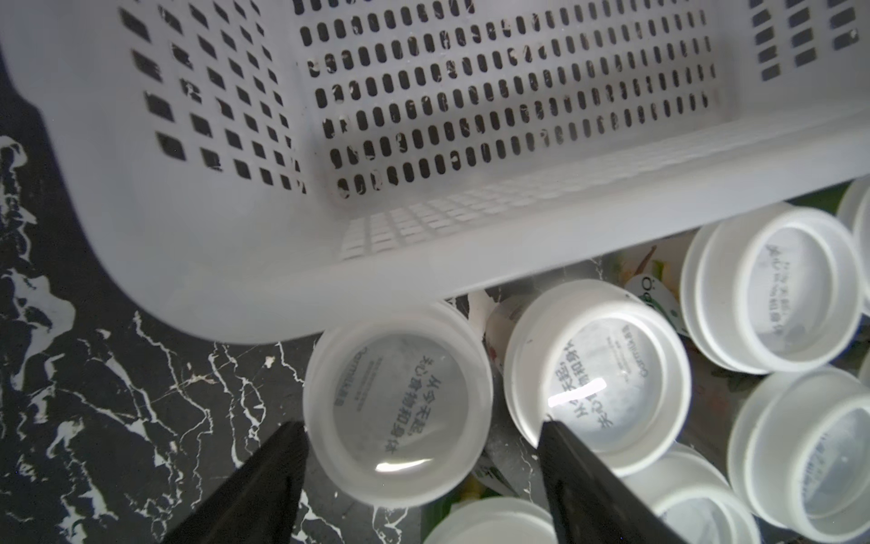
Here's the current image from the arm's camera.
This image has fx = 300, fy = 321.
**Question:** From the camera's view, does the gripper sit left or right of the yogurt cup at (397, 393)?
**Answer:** right

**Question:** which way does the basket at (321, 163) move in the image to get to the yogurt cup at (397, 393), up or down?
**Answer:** down

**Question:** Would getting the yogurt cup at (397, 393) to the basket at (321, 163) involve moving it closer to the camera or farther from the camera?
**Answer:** farther

